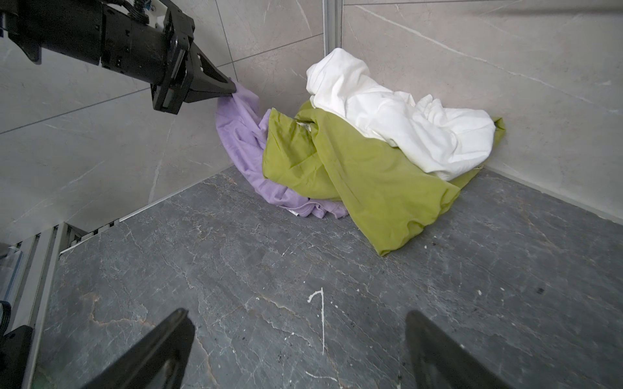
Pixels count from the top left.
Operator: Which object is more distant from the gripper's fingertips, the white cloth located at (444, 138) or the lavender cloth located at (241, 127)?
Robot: The white cloth
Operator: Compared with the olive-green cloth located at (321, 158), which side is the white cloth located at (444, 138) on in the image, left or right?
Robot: Right
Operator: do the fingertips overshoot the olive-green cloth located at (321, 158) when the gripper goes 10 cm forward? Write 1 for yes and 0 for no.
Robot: 0
